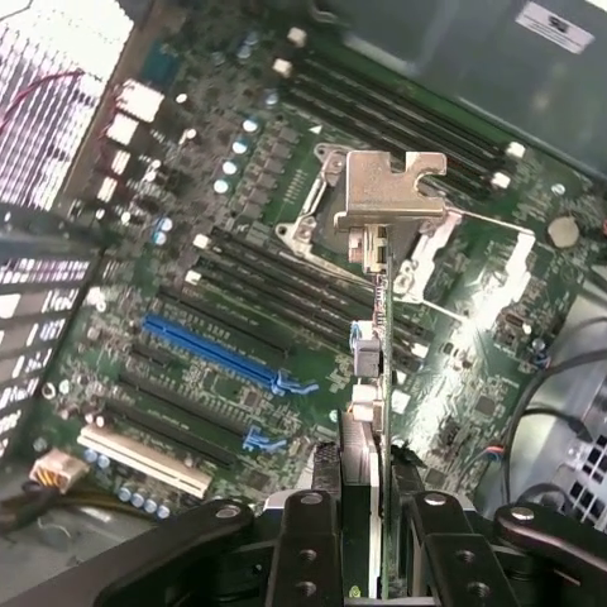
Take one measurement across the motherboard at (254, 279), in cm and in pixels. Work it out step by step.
Actual size ~ 30.1 cm
Endpoints: (78, 192), (512, 407)
Size in pixels = sqrt((512 - 78)**2 + (407 - 192)**2) = 484 px
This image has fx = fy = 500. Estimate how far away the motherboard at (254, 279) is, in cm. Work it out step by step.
Distance = focal length * actual size / size in pixels = 500 * 30.1 / 484 = 31.1 cm
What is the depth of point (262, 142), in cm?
30.9
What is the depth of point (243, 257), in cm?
31.1
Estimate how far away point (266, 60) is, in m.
0.304
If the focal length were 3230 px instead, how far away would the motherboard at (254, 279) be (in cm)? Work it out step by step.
Distance = focal length * actual size / size in pixels = 3230 * 30.1 / 484 = 200.9 cm
